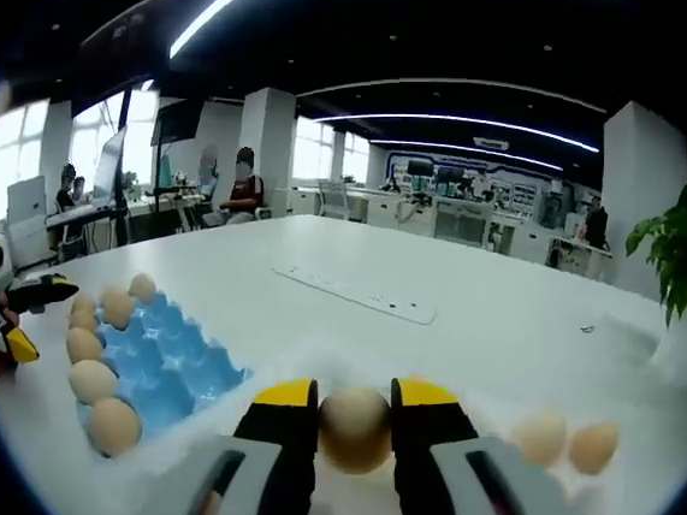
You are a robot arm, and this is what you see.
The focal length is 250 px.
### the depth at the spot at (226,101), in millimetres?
roughly 3955 mm

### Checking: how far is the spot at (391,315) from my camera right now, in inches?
roughly 13.2 in

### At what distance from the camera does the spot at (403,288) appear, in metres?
roughly 0.430 m

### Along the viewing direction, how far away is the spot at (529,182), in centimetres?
roughly 478.3 cm

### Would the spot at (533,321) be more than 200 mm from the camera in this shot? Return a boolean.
true

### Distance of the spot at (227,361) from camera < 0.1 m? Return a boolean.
false

